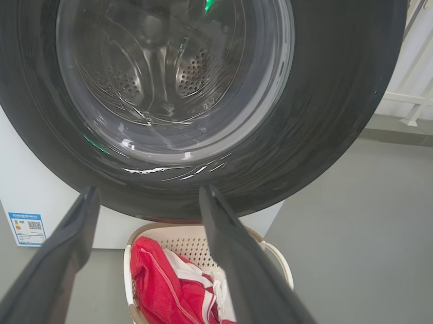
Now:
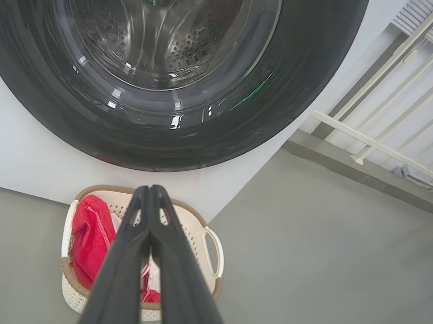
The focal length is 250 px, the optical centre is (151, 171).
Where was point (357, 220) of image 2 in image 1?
[432, 188]
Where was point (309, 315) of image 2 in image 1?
[407, 310]
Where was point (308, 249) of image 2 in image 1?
[385, 235]
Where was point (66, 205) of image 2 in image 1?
[121, 250]
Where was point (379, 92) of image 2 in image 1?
[409, 46]
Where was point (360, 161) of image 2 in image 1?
[413, 123]
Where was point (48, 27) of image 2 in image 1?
[68, 104]
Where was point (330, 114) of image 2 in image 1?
hidden
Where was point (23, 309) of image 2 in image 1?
out of view
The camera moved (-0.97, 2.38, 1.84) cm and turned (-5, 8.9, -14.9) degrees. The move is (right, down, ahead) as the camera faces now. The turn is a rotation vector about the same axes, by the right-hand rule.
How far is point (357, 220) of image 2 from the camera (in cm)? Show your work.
Match in image 1: (432, 188)
Lens distortion: too large to triangulate
Depth ~ 123.7 cm
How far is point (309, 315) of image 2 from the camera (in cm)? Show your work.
Match in image 1: (407, 310)
Lens distortion: too large to triangulate
Depth ~ 69.7 cm
